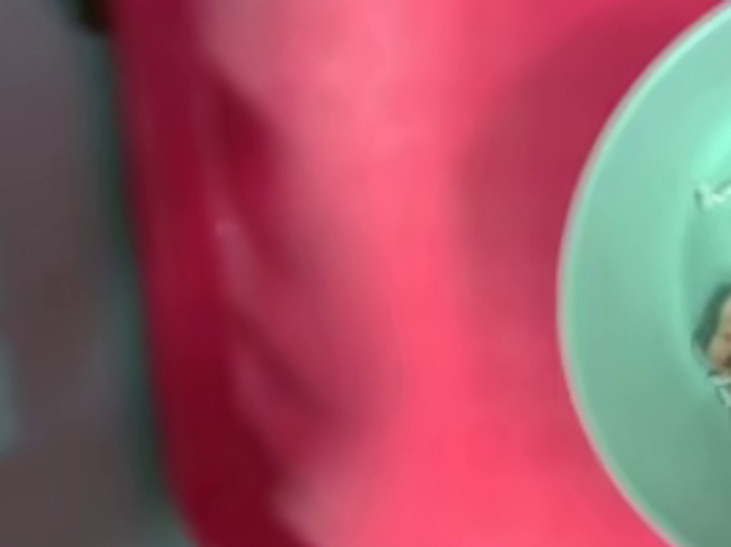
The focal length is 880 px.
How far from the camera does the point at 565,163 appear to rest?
8.01 inches

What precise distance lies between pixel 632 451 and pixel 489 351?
0.194ft

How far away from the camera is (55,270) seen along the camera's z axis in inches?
9.10

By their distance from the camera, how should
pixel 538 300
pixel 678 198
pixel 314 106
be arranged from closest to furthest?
pixel 678 198 < pixel 538 300 < pixel 314 106

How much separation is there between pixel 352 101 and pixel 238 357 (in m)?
0.078

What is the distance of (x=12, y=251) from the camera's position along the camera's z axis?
22.1cm

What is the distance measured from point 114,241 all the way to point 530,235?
4.29 inches

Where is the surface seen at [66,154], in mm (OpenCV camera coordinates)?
(-70, -28, 234)

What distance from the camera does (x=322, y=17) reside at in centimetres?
22.7

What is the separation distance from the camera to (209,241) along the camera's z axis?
250mm

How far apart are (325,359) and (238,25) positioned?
3.48 inches

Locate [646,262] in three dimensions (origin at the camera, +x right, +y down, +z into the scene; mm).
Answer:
(59, -2, 178)

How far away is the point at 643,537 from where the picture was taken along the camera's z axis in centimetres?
20.7

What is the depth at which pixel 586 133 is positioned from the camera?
7.88 inches

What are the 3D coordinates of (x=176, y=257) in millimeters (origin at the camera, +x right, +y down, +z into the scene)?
(-48, -4, 247)

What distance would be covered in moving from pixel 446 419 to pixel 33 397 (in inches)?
3.85

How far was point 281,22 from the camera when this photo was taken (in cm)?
23.2

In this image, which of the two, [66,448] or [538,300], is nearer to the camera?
[538,300]

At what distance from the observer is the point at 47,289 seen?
0.229 meters

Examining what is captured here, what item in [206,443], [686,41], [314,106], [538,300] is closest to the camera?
[686,41]

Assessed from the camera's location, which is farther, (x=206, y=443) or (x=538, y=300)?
(x=206, y=443)

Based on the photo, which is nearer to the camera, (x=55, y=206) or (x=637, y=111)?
(x=637, y=111)

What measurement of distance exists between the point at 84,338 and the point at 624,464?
0.464 ft
